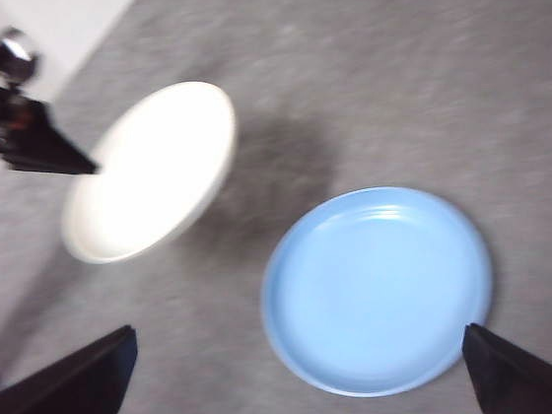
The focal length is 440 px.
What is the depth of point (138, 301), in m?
0.51
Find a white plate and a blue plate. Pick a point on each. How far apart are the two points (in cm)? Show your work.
White plate: at (164, 157), depth: about 44.4 cm
Blue plate: at (378, 280), depth: about 41.3 cm
Offset in the image plane: about 24.0 cm
Depth offset = 44.4 - 41.3 = 3.1 cm
Distance = sqrt(offset in the image plane^2 + depth offset^2) = sqrt(24.0^2 + 3.1^2) = 24.2 cm
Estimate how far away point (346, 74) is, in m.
0.57
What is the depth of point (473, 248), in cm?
38.3
